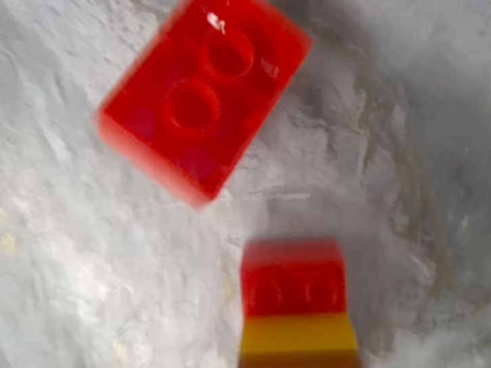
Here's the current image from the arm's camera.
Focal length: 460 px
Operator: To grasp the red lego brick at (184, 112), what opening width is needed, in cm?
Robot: Approx. 3.4 centimetres
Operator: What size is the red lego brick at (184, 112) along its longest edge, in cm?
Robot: Approx. 5.2 centimetres
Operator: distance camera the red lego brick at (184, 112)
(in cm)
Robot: Approx. 11.4 centimetres
